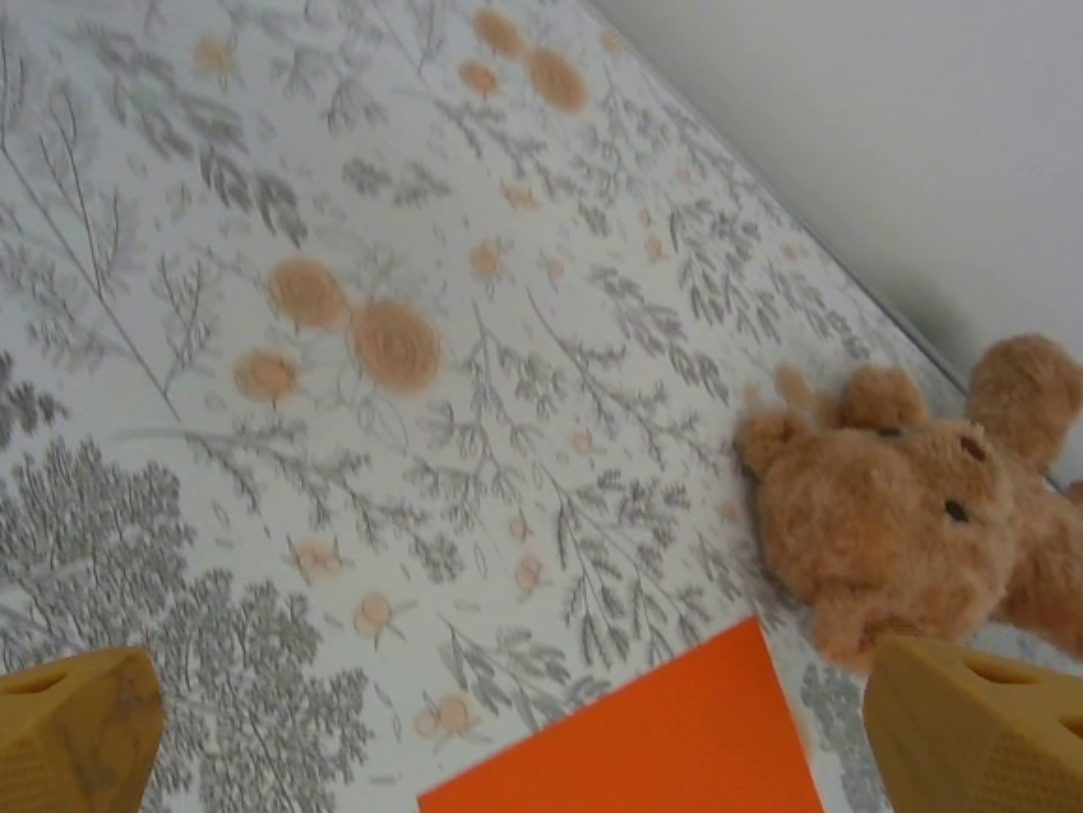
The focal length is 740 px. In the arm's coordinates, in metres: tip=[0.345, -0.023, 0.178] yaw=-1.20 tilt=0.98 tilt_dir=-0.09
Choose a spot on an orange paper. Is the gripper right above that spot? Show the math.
Orange paper: at (684, 761)
Spot straight below the gripper: (210, 700)
Offset right in the image ≈ 0.201 m
Offset up in the image ≈ -0.024 m
Image right, in the arm's axes = (cos(yaw), sin(yaw)) = (cos(-1.20), sin(-1.20)) = (0.362, -0.932)
Image up, in the arm's axes = (-sin(yaw), cos(yaw)) = (0.932, 0.362)
Move = offset right × image right + offset up × image up = 0.201 × (0.362, -0.932) + (-0.024) × (0.932, 0.362) = (0.050, -0.196) m
Goal = tip + move = (0.345, -0.023) + (0.050, -0.196) = (0.395, -0.219) m
Distance to move = √(0.050² + (-0.196)²) = 0.202 m
Lined up (within 0.02 m)? 0.202 ≥ 0.02, so no
